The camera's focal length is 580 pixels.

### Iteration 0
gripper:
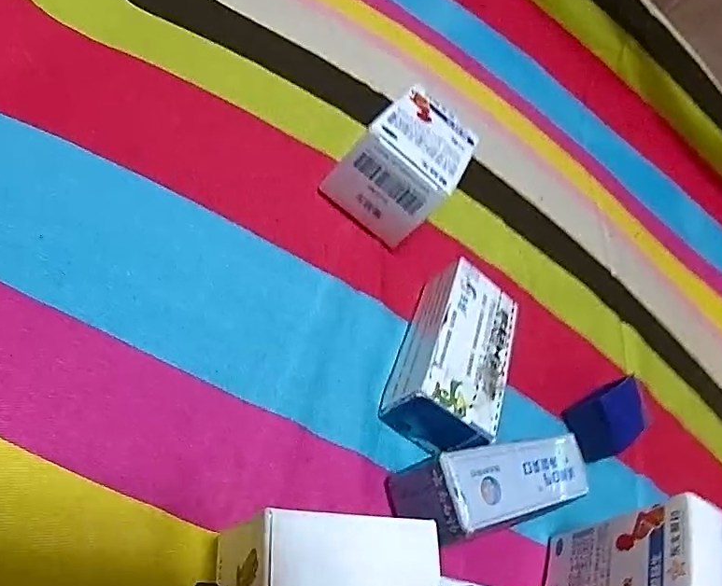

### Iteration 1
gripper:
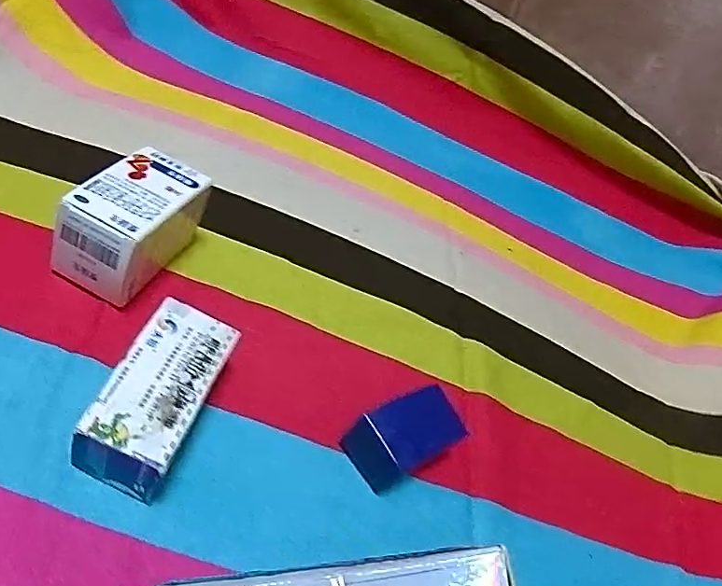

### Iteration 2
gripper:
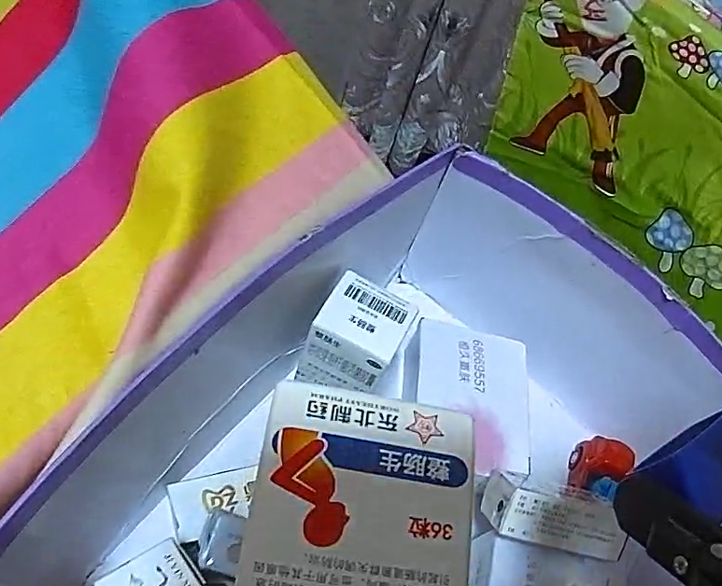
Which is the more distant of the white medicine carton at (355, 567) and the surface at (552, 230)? The surface at (552, 230)
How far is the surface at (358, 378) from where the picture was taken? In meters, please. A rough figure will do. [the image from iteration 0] Around 0.20 m
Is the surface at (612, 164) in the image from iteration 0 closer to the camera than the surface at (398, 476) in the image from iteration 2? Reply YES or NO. NO
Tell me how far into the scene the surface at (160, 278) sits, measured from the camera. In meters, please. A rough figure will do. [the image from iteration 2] Around 0.19 m
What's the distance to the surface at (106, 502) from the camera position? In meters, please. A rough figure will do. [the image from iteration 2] Around 0.20 m
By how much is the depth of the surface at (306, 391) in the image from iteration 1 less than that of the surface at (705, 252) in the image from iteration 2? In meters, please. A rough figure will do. 0.25 m
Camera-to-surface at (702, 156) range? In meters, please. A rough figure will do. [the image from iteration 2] Around 0.45 m
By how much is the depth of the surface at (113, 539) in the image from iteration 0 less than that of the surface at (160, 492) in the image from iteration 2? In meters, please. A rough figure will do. 0.12 m
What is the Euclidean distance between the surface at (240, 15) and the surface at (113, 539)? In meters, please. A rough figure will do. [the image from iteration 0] Around 0.27 m
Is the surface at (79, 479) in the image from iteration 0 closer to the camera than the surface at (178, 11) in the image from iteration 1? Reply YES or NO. YES
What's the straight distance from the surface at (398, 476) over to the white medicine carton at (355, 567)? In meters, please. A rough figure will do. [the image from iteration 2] Around 0.02 m
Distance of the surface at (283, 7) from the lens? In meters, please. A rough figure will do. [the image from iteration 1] Around 0.51 m
